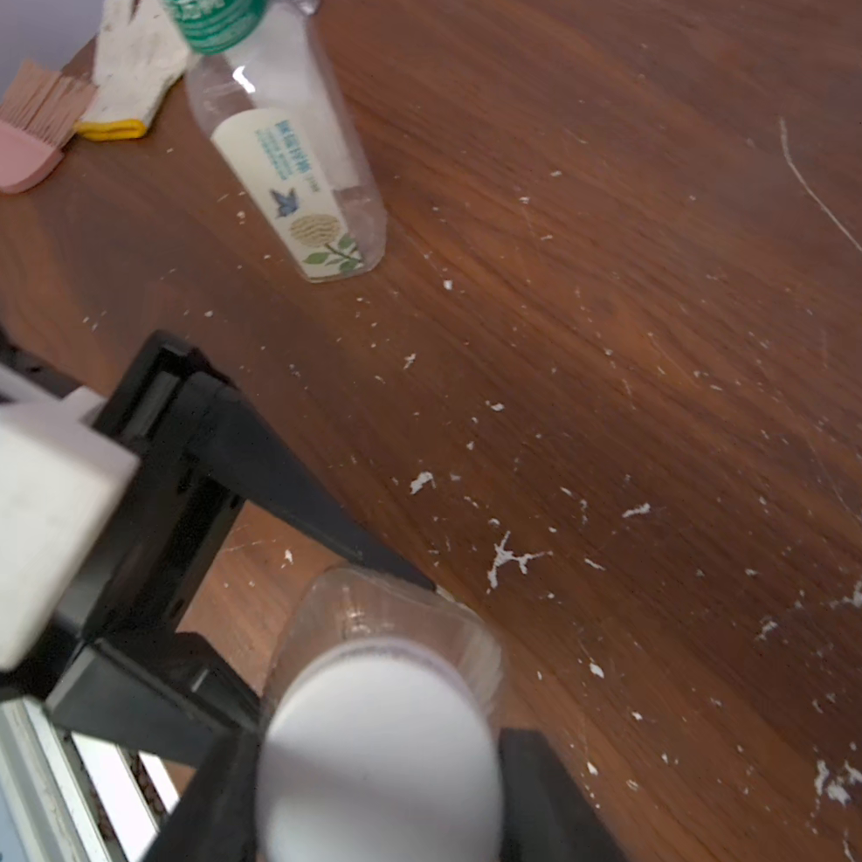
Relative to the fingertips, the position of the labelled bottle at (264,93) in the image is higher.
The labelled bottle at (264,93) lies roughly 0.256 metres from the fingertips.
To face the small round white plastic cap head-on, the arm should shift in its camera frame up.
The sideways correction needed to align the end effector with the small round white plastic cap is 0.003 metres to the right.
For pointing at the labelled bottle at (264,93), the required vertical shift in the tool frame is up.
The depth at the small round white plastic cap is 0.079 metres.
